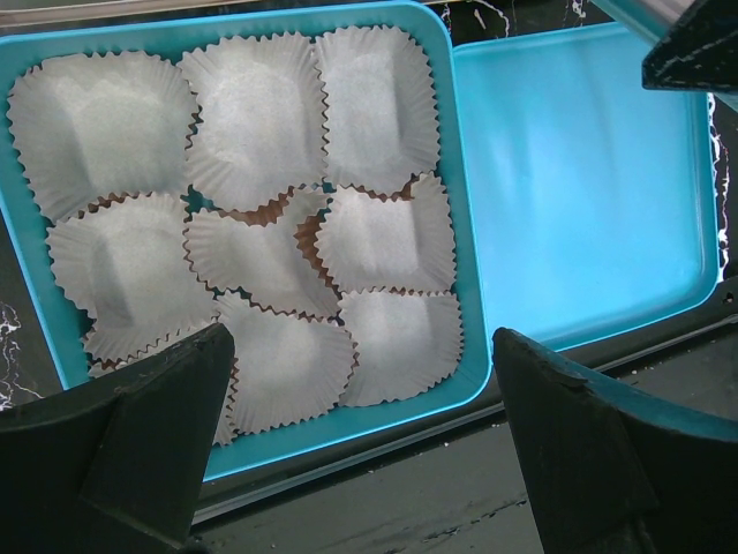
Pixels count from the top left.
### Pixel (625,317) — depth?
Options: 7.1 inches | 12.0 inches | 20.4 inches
12.0 inches

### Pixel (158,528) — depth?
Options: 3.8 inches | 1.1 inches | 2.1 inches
3.8 inches

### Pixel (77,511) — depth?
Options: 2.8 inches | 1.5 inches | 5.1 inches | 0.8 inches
2.8 inches

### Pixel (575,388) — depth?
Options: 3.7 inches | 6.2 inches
3.7 inches

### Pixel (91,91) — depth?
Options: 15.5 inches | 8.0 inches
8.0 inches

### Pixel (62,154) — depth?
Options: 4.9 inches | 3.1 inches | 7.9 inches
7.9 inches

